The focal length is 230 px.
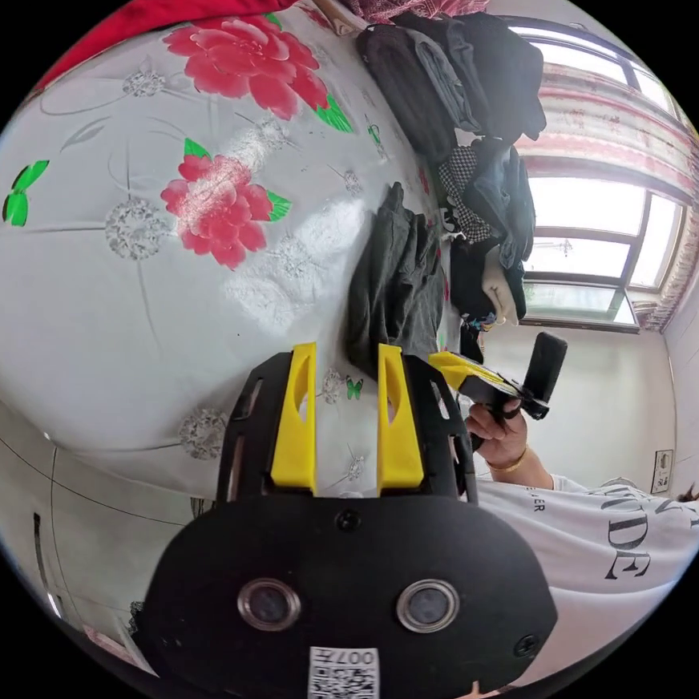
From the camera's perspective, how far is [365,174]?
0.796ft

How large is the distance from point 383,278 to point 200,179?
21.2cm

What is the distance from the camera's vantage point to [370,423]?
27.6cm

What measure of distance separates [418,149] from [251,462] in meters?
0.656

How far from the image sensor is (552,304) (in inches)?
70.26

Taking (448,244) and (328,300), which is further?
(448,244)

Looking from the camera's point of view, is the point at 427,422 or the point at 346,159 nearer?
the point at 427,422

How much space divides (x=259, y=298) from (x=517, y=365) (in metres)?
2.658

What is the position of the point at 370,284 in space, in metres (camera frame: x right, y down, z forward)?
(0.024, -0.074, 0.249)

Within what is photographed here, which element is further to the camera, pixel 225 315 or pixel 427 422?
pixel 225 315

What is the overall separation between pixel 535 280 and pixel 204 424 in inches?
113.82

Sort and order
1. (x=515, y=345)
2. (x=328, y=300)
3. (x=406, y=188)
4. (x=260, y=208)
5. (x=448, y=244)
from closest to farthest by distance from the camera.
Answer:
(x=260, y=208) → (x=328, y=300) → (x=406, y=188) → (x=448, y=244) → (x=515, y=345)

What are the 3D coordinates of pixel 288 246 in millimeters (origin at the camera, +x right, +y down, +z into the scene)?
(-48, -80, 162)

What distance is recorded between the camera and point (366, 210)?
25.0cm

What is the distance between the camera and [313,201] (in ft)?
0.583

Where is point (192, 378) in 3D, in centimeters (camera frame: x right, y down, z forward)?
(-8.7, 1.6, 10.7)

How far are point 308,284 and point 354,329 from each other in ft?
0.231

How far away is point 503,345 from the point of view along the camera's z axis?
2.186 m

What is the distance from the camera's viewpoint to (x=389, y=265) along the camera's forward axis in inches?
10.92

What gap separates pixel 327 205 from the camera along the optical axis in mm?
193

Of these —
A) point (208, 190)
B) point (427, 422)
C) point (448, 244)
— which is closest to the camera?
point (427, 422)

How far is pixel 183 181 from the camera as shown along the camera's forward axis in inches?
3.42

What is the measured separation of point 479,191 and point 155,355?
673 mm
